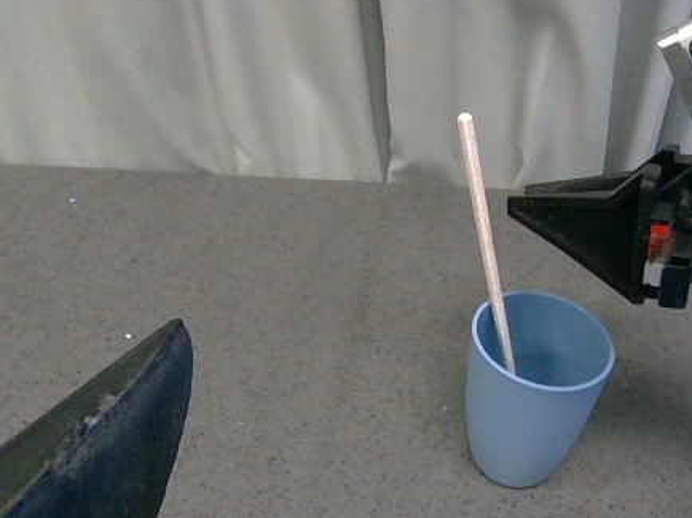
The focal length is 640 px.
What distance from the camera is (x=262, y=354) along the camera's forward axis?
483mm

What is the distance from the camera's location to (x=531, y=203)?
29.9 cm

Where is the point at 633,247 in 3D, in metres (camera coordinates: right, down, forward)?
(0.129, -0.005, 0.277)

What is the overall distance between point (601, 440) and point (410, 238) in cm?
26.4

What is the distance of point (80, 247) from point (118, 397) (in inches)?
21.56

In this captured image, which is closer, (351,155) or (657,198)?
(657,198)

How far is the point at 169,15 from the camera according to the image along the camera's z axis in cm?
59.1

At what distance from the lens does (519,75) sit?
0.603m

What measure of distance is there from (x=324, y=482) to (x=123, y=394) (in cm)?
33.7

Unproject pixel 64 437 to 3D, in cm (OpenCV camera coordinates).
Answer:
(-3.2, 2.0, 7.5)

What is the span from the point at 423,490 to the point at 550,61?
0.410 meters

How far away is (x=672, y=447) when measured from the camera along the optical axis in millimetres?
416

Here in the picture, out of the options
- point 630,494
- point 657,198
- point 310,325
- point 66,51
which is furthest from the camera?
point 66,51

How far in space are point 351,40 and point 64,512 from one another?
1.856ft

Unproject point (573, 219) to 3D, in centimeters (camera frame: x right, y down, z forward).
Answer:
(10.6, -1.9, 29.0)

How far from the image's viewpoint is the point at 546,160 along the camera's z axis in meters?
0.647

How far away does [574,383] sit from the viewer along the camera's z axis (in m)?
0.372

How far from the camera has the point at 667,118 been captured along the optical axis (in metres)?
0.629

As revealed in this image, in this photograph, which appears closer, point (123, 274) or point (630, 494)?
point (630, 494)

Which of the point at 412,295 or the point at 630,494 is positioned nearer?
the point at 630,494

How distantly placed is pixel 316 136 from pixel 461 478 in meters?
0.384

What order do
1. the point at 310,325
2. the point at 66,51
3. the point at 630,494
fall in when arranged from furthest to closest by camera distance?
1. the point at 66,51
2. the point at 310,325
3. the point at 630,494

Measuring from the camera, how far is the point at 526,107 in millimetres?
618
